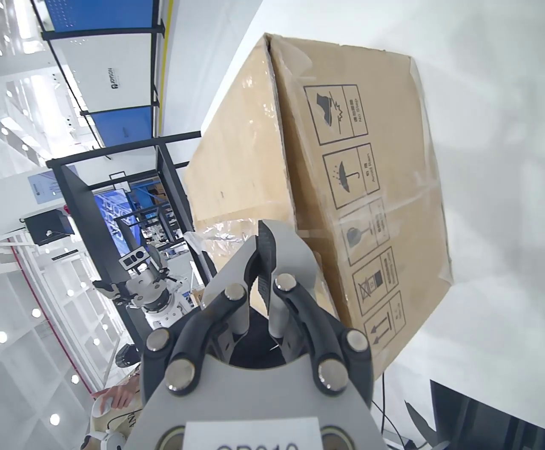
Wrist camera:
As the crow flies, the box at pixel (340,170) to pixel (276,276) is 8 cm.
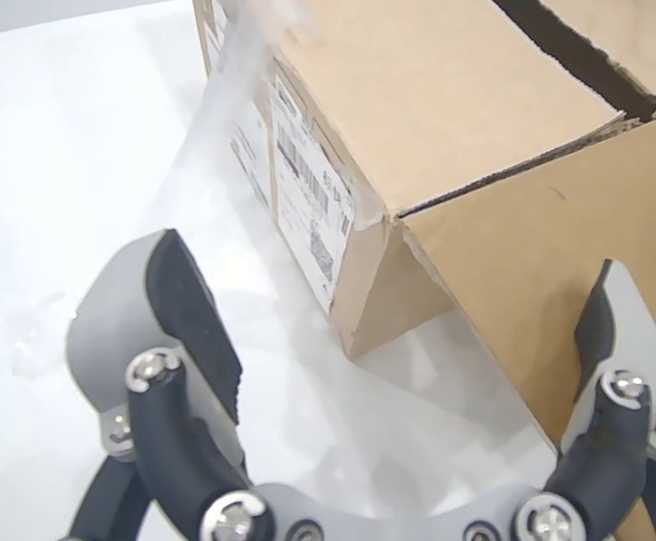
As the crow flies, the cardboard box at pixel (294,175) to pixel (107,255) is 16 cm.
